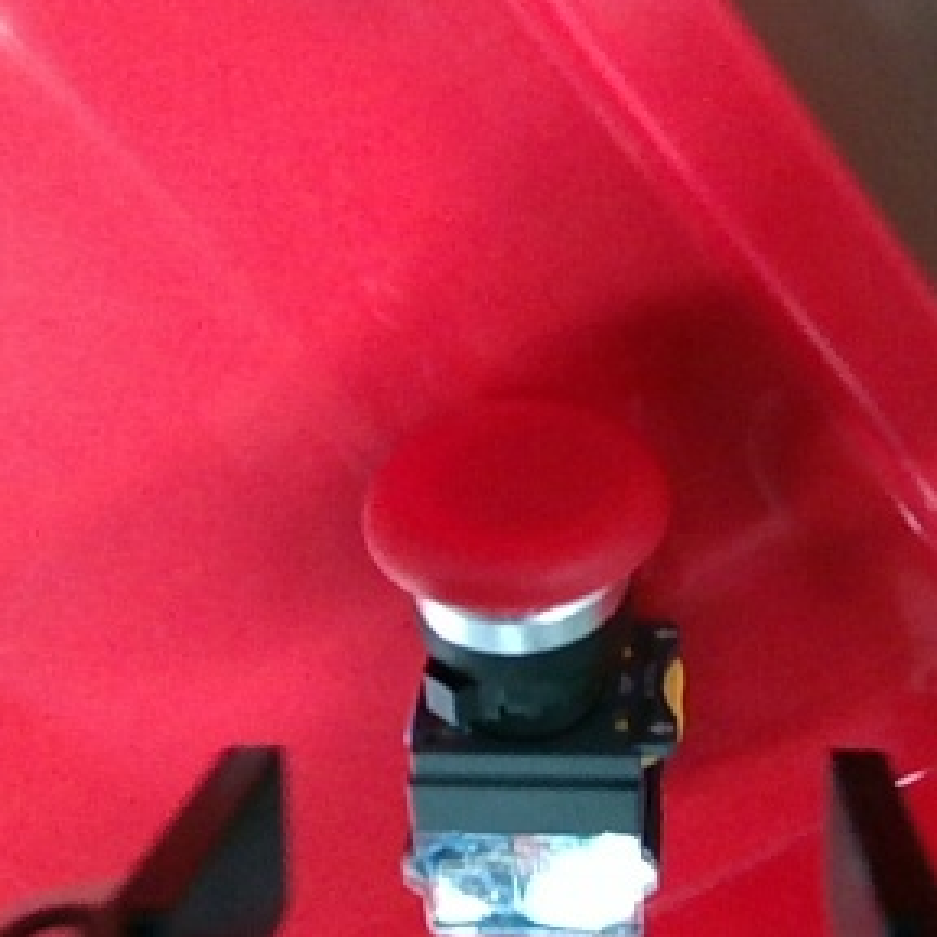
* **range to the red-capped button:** 15.9 cm
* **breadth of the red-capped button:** 3.9 cm
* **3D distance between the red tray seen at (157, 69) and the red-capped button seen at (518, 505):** 7.1 cm
